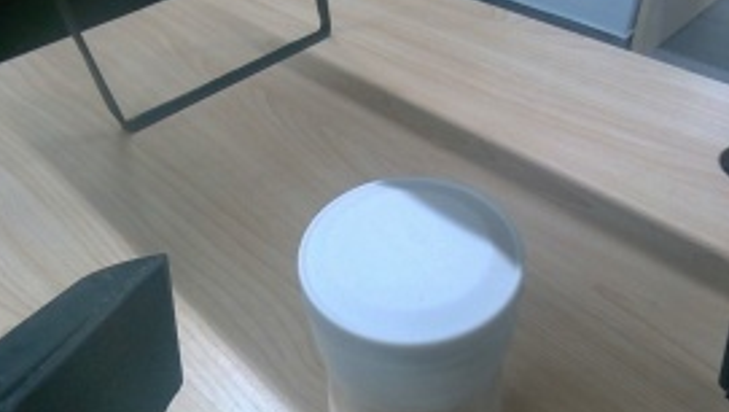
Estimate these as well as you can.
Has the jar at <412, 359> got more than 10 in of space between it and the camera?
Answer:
no
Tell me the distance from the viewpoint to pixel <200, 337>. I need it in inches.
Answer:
15.1 in
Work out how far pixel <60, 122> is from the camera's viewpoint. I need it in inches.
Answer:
23.7 in
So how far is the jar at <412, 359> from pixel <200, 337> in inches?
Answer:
9.5 in
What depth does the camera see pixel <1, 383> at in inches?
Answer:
2.4 in
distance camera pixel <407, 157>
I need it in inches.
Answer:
20.4 in
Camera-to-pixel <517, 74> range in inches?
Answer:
24.3 in
